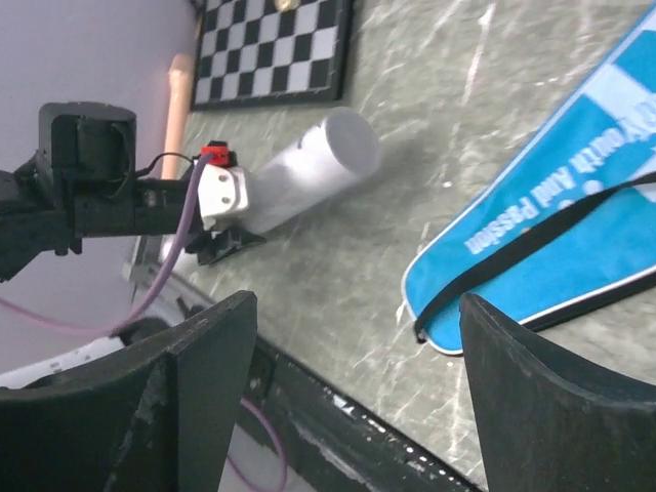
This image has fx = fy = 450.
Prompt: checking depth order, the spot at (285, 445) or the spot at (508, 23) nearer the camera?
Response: spot at (508, 23)

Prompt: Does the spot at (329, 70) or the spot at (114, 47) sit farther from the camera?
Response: spot at (114, 47)

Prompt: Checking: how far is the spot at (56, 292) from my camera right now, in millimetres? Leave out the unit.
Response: 765

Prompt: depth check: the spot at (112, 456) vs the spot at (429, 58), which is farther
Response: spot at (429, 58)

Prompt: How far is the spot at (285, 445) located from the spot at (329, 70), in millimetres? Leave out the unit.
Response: 461

